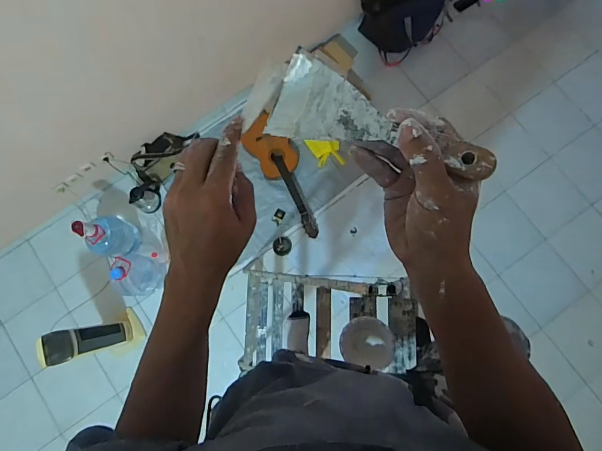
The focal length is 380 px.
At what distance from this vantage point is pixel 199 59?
2310 mm

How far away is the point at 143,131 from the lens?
236.3 cm

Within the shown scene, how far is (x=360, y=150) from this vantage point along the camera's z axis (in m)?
0.31

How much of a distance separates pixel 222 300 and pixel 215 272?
2.20 m

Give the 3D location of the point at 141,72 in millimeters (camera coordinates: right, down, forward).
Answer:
(-946, -904, 2189)

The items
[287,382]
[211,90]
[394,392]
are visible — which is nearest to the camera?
[394,392]

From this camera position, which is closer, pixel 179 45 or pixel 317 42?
pixel 179 45

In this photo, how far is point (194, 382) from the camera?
0.40m

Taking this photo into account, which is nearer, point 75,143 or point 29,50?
point 29,50

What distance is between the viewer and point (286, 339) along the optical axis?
1.45m

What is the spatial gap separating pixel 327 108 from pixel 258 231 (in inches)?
86.63

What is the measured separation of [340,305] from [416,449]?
0.93 meters

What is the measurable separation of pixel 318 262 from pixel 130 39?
5.700 ft

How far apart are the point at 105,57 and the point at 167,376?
86.46 inches

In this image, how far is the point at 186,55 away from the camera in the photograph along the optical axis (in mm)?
2258

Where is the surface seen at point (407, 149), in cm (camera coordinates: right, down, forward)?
(7.9, -5.7, 28.3)

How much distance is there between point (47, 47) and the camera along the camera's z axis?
1815mm

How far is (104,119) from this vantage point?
219.9cm

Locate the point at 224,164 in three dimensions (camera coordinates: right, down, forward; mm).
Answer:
(-68, -55, 332)

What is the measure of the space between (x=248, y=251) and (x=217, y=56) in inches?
49.98

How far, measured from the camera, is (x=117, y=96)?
2182 mm

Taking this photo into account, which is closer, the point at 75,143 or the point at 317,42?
the point at 75,143

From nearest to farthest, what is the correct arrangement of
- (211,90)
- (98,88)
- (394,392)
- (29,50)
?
(394,392)
(29,50)
(98,88)
(211,90)
